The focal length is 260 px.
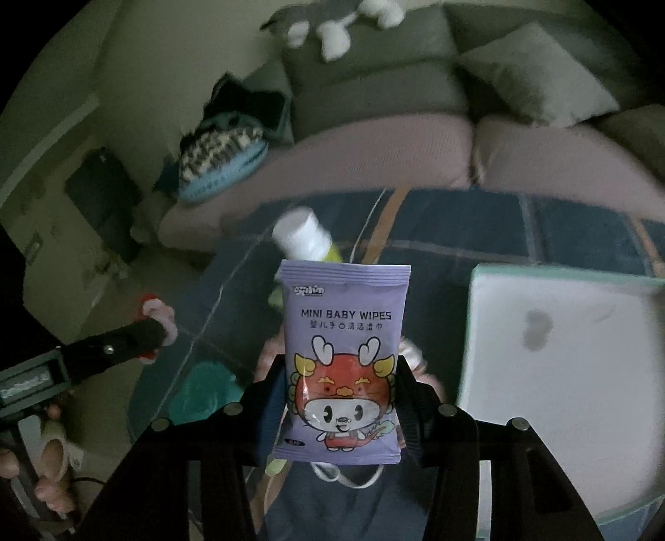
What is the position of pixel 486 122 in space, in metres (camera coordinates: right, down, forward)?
(0.458, -0.526, 0.553)

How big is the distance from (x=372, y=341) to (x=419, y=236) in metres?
0.244

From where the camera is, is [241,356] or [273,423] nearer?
[273,423]

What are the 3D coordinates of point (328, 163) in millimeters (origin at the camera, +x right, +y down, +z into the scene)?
(-22, -340, 607)

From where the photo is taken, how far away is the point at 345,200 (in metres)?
0.434

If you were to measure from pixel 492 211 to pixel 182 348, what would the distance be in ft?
1.637

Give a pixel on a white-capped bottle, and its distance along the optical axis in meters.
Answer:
(299,233), 0.258 meters

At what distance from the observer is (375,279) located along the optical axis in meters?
0.098

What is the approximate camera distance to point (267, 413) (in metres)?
0.077

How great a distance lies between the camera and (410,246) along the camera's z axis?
0.986 ft

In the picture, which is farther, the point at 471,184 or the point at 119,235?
the point at 119,235

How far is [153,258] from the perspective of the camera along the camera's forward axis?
7.670 feet

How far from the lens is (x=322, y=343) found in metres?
0.099

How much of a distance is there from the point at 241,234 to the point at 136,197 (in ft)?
11.303

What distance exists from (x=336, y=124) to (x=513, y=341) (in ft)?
3.243

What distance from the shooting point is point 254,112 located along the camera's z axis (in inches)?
34.67

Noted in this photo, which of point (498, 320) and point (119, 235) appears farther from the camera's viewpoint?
point (119, 235)

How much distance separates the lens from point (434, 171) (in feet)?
1.410
